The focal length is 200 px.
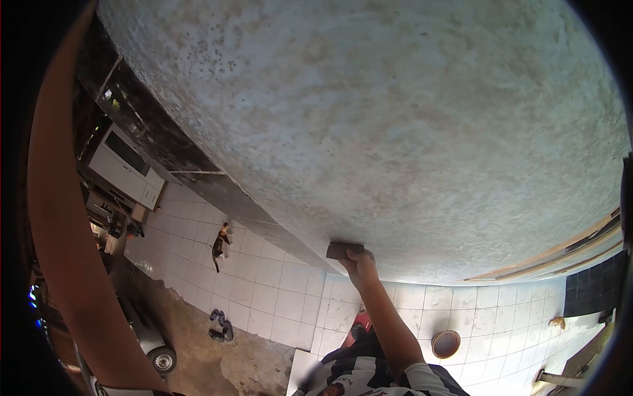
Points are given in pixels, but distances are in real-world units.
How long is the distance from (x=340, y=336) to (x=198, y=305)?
1919mm

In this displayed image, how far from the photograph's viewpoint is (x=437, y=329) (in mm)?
1444

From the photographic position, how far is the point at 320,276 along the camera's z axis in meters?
1.957

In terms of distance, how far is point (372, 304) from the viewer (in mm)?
435

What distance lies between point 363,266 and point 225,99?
43.6cm

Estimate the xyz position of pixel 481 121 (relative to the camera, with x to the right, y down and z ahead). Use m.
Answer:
(0.121, -0.064, 0.116)

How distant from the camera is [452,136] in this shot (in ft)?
0.473

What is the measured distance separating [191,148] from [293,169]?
160 millimetres

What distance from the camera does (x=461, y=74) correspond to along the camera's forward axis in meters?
0.090

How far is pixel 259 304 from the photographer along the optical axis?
197.0 centimetres

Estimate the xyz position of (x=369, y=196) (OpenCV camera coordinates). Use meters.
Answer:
(0.059, -0.009, 0.281)

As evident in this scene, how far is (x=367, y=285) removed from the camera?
17.48 inches

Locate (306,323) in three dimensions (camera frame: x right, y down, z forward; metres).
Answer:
(-0.208, 1.201, 1.751)

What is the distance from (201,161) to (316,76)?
245 millimetres

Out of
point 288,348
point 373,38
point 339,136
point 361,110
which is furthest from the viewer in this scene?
point 288,348

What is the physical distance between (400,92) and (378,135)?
0.171 ft

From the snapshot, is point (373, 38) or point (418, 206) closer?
point (373, 38)

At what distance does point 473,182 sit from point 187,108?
13.17 inches

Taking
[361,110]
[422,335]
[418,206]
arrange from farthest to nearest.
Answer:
1. [422,335]
2. [418,206]
3. [361,110]

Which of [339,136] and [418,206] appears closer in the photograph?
[339,136]

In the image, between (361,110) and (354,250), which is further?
(354,250)

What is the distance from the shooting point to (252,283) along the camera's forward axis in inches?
83.02

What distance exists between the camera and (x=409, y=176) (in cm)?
21.6
